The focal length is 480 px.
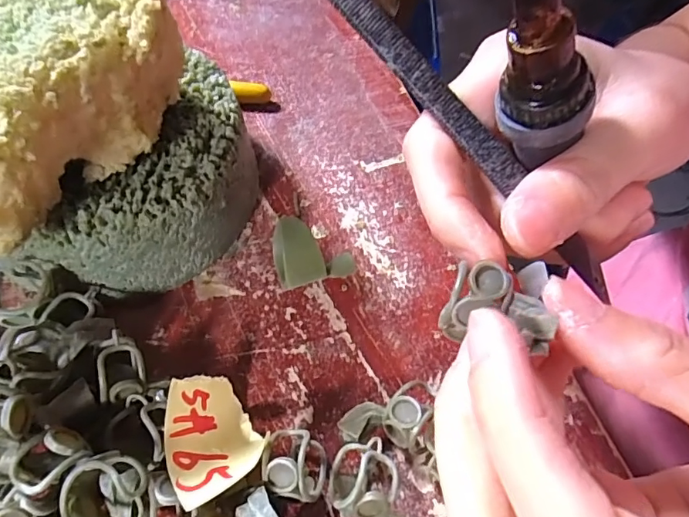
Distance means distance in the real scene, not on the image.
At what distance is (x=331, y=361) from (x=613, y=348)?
0.309ft

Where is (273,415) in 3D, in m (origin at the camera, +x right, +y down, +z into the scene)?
(-0.024, 0.053, 0.163)

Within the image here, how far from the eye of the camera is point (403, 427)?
0.486 ft

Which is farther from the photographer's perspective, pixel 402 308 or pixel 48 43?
pixel 402 308

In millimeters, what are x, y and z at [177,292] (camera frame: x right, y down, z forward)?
(-64, 13, 181)

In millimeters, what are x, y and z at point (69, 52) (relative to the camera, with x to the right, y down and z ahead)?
(-67, -50, 113)

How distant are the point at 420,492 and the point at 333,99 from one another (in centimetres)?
18.1

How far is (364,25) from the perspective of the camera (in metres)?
0.131

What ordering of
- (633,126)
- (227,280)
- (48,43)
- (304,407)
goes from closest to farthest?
(48,43), (633,126), (304,407), (227,280)

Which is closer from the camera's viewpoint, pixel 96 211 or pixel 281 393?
pixel 96 211

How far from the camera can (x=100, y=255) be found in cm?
15.4

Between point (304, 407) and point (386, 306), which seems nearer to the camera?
point (304, 407)

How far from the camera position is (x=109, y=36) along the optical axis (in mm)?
117

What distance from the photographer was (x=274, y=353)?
17.4cm

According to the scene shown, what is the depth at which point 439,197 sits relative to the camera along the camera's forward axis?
5.16 inches

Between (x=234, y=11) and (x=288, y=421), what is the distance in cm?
23.0

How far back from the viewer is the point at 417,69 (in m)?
0.134

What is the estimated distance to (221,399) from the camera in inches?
6.11

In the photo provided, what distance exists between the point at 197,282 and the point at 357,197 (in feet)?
0.257

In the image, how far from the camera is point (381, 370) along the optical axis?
17.6 centimetres

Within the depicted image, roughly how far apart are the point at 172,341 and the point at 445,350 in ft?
0.329

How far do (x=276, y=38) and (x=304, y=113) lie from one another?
0.201ft

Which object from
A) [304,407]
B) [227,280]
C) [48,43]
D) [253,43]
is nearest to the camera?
[48,43]
